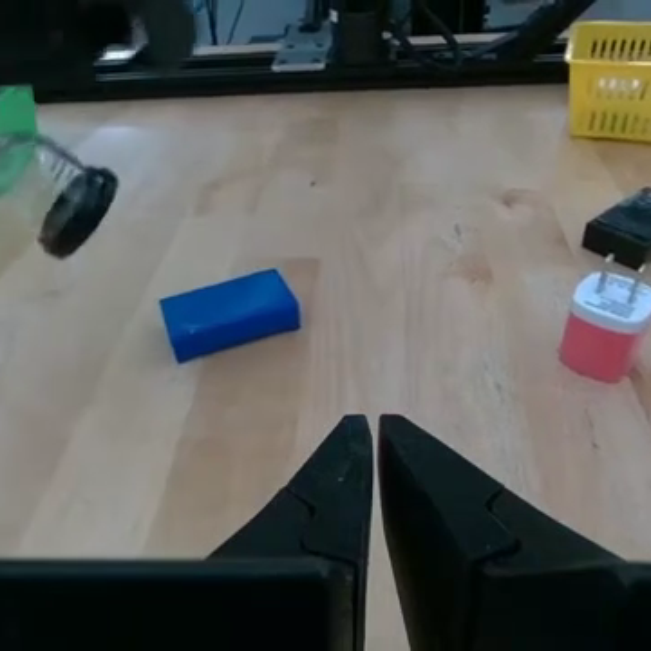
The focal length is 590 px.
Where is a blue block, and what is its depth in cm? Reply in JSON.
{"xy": [239, 310], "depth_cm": 27.6}
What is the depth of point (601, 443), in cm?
22.3
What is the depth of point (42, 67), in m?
0.212
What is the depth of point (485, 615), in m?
0.056
